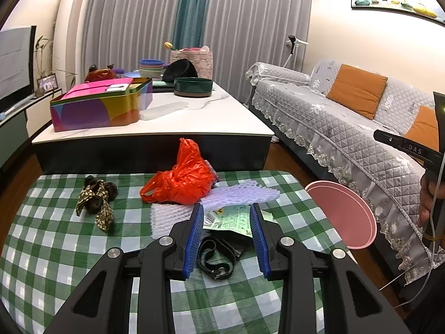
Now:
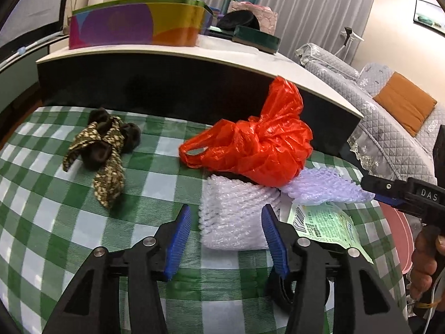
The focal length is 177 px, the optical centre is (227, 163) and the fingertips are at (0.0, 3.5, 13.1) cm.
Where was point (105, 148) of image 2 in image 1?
[98, 200]
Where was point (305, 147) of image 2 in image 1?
[202, 178]
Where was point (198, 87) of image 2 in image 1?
[144, 151]
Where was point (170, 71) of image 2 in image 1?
[125, 145]
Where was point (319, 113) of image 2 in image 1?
[239, 142]
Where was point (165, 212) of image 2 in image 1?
[137, 229]
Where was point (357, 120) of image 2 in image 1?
[267, 138]
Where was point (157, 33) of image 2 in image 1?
[111, 119]
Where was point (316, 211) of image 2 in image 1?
[228, 214]
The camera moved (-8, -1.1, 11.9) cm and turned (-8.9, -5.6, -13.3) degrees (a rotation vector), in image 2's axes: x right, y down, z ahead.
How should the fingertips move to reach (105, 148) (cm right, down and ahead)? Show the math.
Same point in image 1: (98, 200)
Lens distortion: too large to triangulate
Estimated depth: about 14.9 cm
Right of the camera: about -12.5 cm
Down from the camera: about -1.5 cm
Offset = (right, down, depth) - fingertips = (-12.5, -1.5, 14.9) - (0.0, 3.5, 13.1) = (-12.5, -5.0, 1.8) cm
Between the fingers? no
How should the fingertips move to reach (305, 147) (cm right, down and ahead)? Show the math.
Same point in image 1: (202, 178)
Lens distortion: too large to triangulate
Estimated depth: about 14.4 cm
Right of the camera: about 6.8 cm
Down from the camera: about -1.4 cm
Offset = (right, down, depth) - fingertips = (6.8, -1.4, 14.4) - (0.0, 3.5, 13.1) = (6.8, -4.9, 1.3) cm
Between the fingers? no
